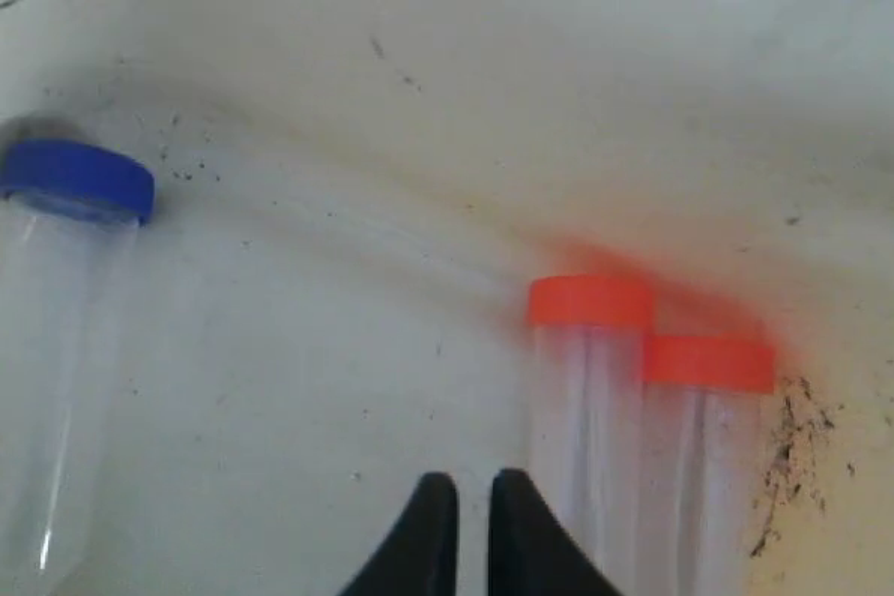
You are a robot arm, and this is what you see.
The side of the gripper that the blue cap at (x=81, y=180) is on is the left.
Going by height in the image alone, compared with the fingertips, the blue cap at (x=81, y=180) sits higher.
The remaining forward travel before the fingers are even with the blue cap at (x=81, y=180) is 0.085 metres.
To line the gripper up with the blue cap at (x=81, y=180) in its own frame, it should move 0.098 metres to the left and 0.043 metres up.
